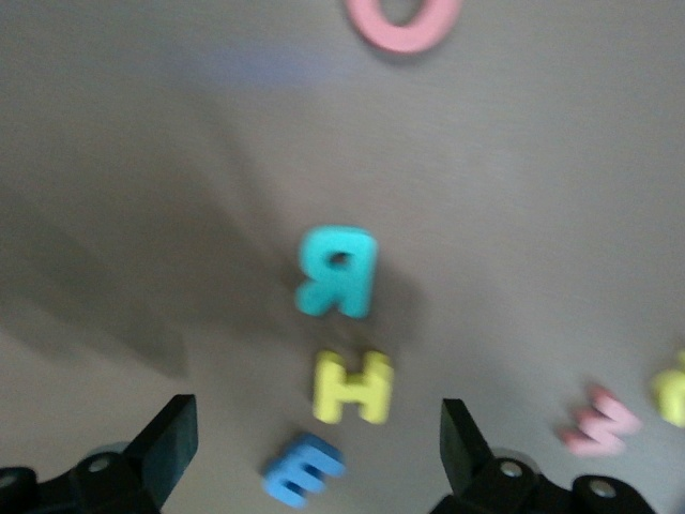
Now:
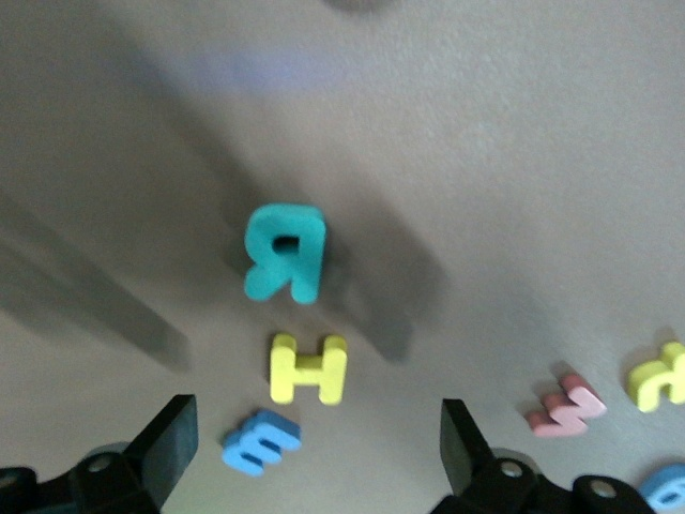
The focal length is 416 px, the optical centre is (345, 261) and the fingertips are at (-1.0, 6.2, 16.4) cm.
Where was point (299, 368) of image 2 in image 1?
[344, 384]
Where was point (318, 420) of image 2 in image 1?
[362, 443]
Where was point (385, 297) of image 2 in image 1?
[426, 313]
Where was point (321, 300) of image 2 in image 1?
[367, 317]
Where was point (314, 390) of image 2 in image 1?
[358, 408]
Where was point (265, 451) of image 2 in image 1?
[307, 477]
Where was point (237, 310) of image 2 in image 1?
[283, 329]
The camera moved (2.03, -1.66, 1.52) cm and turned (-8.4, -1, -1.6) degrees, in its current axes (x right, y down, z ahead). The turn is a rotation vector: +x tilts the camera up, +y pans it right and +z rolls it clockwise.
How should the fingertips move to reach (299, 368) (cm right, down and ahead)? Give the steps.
Same point in image 1: (344, 384)
Lens distortion: small
With the camera's turn undone = (344, 384) rotated by (8.4, 1, 1.6) degrees = (349, 320)
Shift in x = 349 - 299 = 50 px
Pixels from centre = 349 - 345 = 4 px
Depth = (focal length × move right - pixels from centre × move ahead) / shift = (416 × 2.03 - 4 × 1.52) / 50 = (844.48 - 6.08) / 50 = 838.4 / 50 = 16.8 cm
Right of the camera = (x - centre x) × depth / focal length = (299 - 345) × 16.8 / 416 = -1.9 cm
Down from the camera = (y - centre y) × depth / focal length = (368 - 261) × 16.8 / 416 = 4.3 cm
From the fingertips = (right, down, depth) - fingertips = (-1.9, 4.3, 16.8) - (-1.0, 6.2, 16.4) = (-0.9, -1.9, 0.4) cm
Between the fingers? no
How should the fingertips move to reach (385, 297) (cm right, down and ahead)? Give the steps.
Same point in image 1: (426, 313)
Lens distortion: small
With the camera's turn undone = (426, 313) rotated by (8.4, 1, 1.6) degrees = (432, 254)
Shift in x = 432 - 385 = 47 px
Pixels from centre = 432 - 345 = 87 px
Depth = (focal length × move right - pixels from centre × move ahead) / shift = (416 × 2.03 - 87 × 1.52) / 47 = (844.48 - 132.24) / 47 = 712.24 / 47 = 15.2 cm
Right of the camera = (x - centre x) × depth / focal length = (385 - 345) × 15.2 / 416 = 1.5 cm
Down from the camera = (y - centre y) × depth / focal length = (297 - 261) × 15.2 / 416 = 1.3 cm
From the fingertips = (right, down, depth) - fingertips = (1.5, 1.3, 15.2) - (-1.0, 6.2, 16.4) = (2.5, -4.9, -1.2) cm
Between the fingers? no
